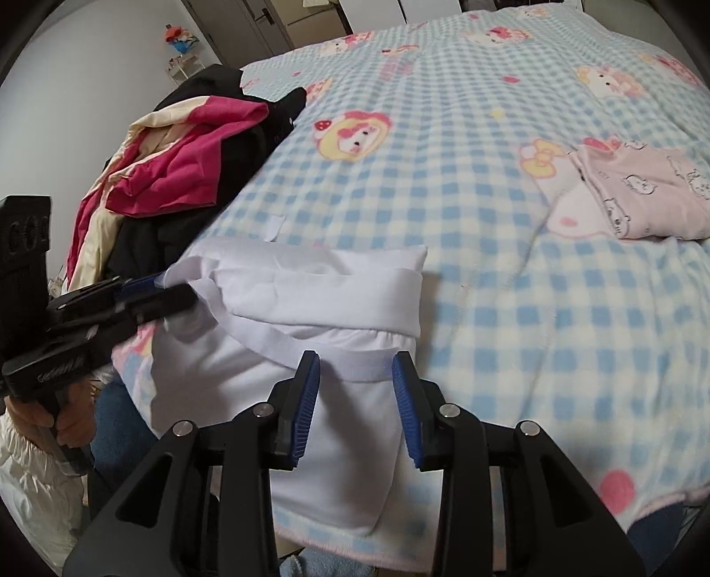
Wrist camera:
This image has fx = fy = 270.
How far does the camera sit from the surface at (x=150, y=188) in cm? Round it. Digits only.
28

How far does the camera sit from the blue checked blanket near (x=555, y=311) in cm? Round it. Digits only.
13

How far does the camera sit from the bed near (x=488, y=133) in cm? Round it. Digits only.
25

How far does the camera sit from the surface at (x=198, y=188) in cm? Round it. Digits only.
31

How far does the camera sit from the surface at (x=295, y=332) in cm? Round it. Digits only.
14

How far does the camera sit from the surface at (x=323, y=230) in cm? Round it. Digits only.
24

